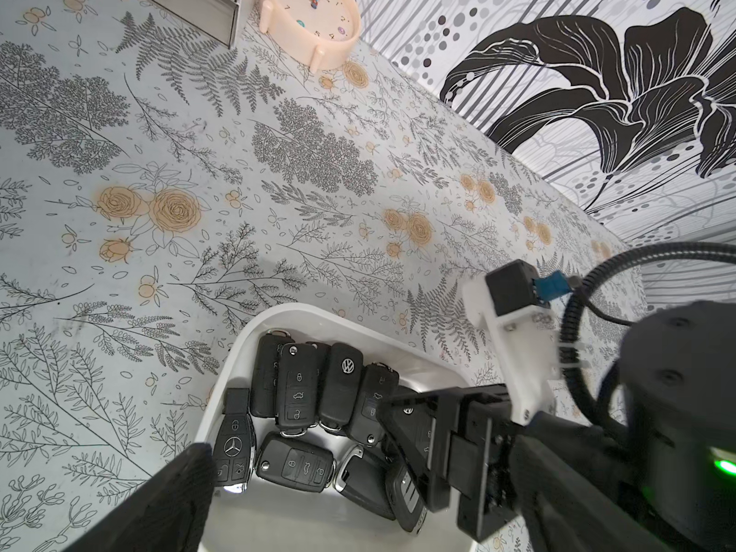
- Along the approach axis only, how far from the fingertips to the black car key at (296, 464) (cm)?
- 10.3 cm
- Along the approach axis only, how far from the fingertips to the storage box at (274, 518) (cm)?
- 8.3 cm
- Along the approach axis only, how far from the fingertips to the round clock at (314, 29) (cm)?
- 40.2 cm
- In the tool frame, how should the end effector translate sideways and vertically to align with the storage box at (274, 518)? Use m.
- left by 0.069 m, then down by 0.195 m
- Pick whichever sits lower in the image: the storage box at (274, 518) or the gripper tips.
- the storage box at (274, 518)
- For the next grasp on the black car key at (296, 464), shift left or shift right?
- left
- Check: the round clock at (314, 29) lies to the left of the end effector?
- yes
